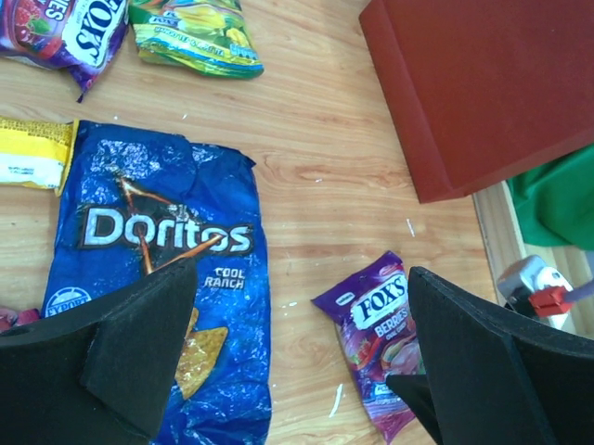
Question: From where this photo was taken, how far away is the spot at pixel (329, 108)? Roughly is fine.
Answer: It's about 48 cm away.

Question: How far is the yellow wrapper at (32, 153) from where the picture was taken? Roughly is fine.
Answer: It's 26 cm away.

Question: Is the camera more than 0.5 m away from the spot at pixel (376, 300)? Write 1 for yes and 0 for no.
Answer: 0

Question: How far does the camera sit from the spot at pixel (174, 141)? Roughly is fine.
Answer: About 33 cm.

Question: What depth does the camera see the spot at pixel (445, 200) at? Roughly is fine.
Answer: Close to 56 cm.

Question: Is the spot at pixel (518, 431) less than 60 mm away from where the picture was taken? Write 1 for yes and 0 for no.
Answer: 0

